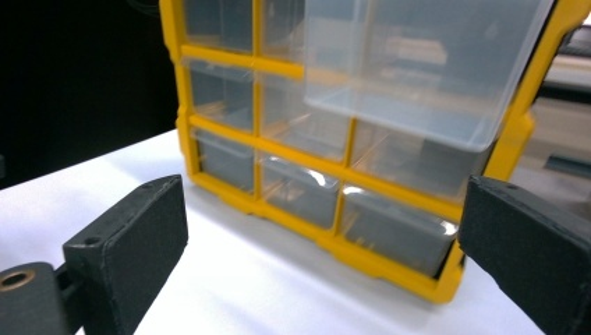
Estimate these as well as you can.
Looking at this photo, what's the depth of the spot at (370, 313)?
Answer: 0.304 meters.
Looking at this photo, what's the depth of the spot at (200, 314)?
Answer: 0.293 meters.
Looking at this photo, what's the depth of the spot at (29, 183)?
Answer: 0.468 meters.
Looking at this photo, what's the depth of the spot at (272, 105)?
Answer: 0.345 meters.
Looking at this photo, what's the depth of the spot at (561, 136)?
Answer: 1.122 meters.
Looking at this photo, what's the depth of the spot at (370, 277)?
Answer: 0.343 meters.
